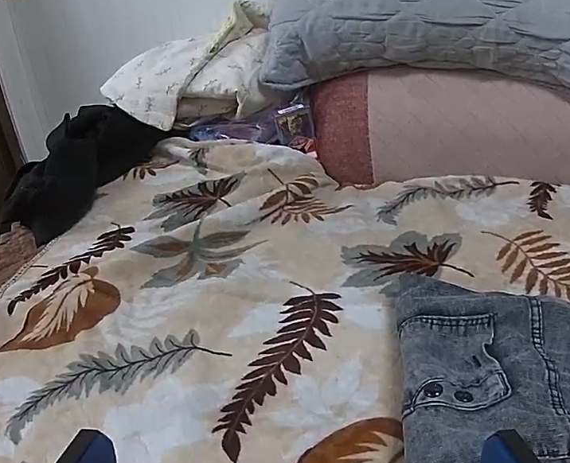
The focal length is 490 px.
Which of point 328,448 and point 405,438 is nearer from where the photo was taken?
point 405,438

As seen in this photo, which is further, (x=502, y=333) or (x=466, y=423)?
(x=502, y=333)

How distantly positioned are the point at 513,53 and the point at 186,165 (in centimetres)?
56.7

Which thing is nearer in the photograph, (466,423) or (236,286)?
(466,423)

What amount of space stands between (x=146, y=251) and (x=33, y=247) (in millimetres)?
245

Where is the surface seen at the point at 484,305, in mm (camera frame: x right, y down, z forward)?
(176, 62, 404)

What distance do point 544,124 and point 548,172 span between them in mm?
78

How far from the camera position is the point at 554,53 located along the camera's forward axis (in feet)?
2.071

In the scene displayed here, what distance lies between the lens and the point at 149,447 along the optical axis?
14.27 inches

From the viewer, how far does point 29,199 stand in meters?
0.735

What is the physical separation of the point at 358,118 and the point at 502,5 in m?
0.303

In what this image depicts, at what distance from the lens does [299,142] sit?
823 mm

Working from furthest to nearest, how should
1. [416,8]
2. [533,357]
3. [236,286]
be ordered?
1. [416,8]
2. [236,286]
3. [533,357]

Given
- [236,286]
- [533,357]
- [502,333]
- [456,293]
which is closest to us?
[533,357]

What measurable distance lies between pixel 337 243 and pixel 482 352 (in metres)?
0.275

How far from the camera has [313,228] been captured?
65.7cm

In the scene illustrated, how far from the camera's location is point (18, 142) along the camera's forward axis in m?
1.193

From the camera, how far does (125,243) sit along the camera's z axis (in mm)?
670

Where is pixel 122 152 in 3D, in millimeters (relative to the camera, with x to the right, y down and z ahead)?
(-290, -148, 843)

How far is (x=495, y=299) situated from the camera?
1.327 ft

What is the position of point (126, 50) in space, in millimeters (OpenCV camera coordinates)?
(-387, -456, 1108)

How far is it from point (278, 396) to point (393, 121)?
0.510 meters

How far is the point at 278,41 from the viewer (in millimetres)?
758
